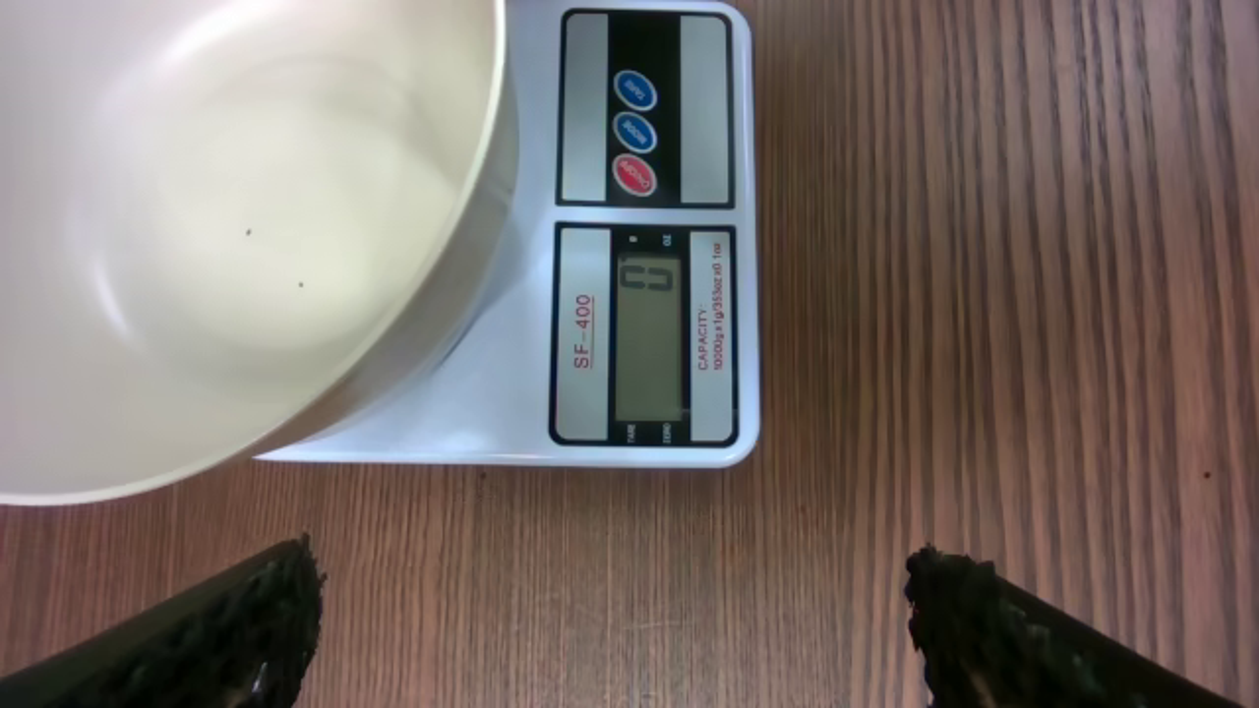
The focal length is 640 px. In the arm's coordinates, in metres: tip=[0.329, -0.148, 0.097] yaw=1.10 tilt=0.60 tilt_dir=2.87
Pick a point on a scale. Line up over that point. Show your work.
Scale: at (597, 374)
Where the gripper would land: (674, 508)
Error right in the image ~ -0.022 m
Error up in the image ~ 0.041 m
Image right, in the arm's axes = (cos(yaw), sin(yaw)) = (cos(1.10), sin(1.10)) = (0.454, 0.891)
Image up, in the arm's axes = (-sin(yaw), cos(yaw)) = (-0.891, 0.454)
Move = error right * image right + error up * image up = -0.022 * (0.454, 0.891) + 0.041 * (-0.891, 0.454) = (-0.047, -0.001) m
Target = tip + move = (0.329, -0.148) + (-0.047, -0.001) = (0.282, -0.149) m
Distance to move = sqrt((-0.047)**2 + (-0.001)**2) = 0.047 m
Already lined up (within 0.02 m)? 0.047 >= 0.02, so no
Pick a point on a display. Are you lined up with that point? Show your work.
Display: at (650, 272)
Where the gripper would land: (674, 508)
Error right in the image ~ -0.006 m
Error up in the image ~ 0.072 m
Image right, in the arm's axes = (cos(yaw), sin(yaw)) = (cos(1.10), sin(1.10)) = (0.454, 0.891)
Image up, in the arm's axes = (-sin(yaw), cos(yaw)) = (-0.891, 0.454)
Move = error right * image right + error up * image up = -0.006 * (0.454, 0.891) + 0.072 * (-0.891, 0.454) = (-0.067, 0.027) m
Target = tip + move = (0.329, -0.148) + (-0.067, 0.027) = (0.262, -0.121) m
Distance to move = sqrt((-0.067)**2 + 0.027**2) = 0.072 m
Lined up (within 0.02 m)? 0.072 >= 0.02, so no
